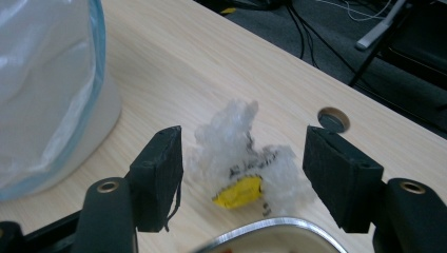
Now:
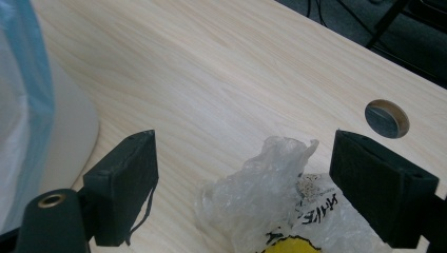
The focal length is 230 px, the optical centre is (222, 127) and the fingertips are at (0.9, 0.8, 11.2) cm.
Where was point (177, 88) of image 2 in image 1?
[179, 89]
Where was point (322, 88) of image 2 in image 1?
[286, 96]
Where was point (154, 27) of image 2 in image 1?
[166, 48]
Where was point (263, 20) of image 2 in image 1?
[248, 49]
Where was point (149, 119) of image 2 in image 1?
[156, 108]
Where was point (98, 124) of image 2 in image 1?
[120, 109]
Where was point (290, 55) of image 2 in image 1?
[266, 73]
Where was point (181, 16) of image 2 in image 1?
[187, 42]
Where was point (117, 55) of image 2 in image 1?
[138, 65]
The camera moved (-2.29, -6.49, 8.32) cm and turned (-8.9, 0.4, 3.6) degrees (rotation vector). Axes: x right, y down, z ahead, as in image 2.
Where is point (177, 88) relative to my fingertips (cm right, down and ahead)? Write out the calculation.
Match in image 1: (179, 89)
Lens distortion: small
With the camera's turn undone = (179, 89) rotated by (8.9, -0.4, -3.6) degrees = (172, 54)
Disparity in y = 54 − 88 = -34 px
Pixels from centre = 54 − 127 = -73 px
Depth = (focal length × move down − pixels from centre × move ahead) / disparity = (230 × (-6.49) − (-73) × 8.32) / (-34) = (-1492.7 − (-607.36)) / (-34) = -885.34 / (-34) = 26.0 cm
Right of the camera = (x − centre x) × depth / focal length = (177 − 222) × 26.0 / 230 = -5.1 cm
Down from the camera = (y − centre y) × depth / focal length = (88 − 127) × 26.0 / 230 = -4.4 cm
Offset = (right, down, depth) − fingertips = (-5.1, -4.4, 26.0) − (0.9, 0.8, 11.2) = (-6.0, -5.2, 14.8) cm
If I closed now, would that point be between the fingertips? no
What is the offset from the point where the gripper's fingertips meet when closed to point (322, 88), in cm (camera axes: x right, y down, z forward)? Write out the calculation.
Match in image 1: (286, 96)
Lens distortion: small
With the camera's turn undone = (286, 96) rotated by (8.9, -0.4, -3.6) degrees = (283, 55)
Disparity in x = 283 − 322 = -39 px
Pixels from centre = 283 − 222 = 61 px
Depth = (focal length × move right − pixels from centre × move ahead) / disparity = (230 × (-2.29) − 61 × 8.32) / (-39) = (-526.7 − 507.52) / (-39) = -1034.22 / (-39) = 26.5 cm
Right of the camera = (x − centre x) × depth / focal length = (322 − 222) × 26.5 / 230 = 11.5 cm
Down from the camera = (y − centre y) × depth / focal length = (88 − 127) × 26.5 / 230 = -4.5 cm
Offset = (right, down, depth) − fingertips = (11.5, -4.5, 26.5) − (0.9, 0.8, 11.2) = (10.6, -5.3, 15.3) cm
If I closed now, would that point be between the fingertips? no
